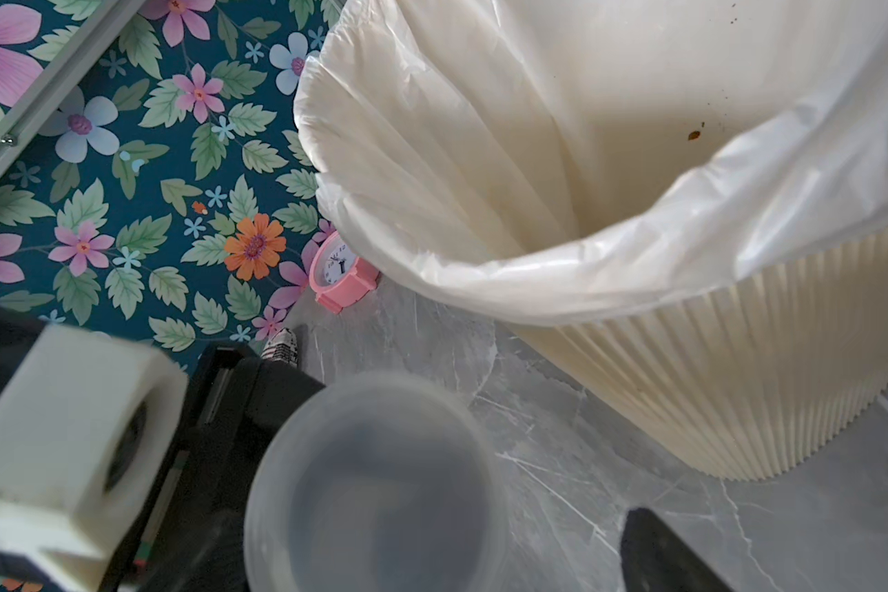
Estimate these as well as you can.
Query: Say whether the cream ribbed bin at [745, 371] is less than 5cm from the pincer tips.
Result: No.
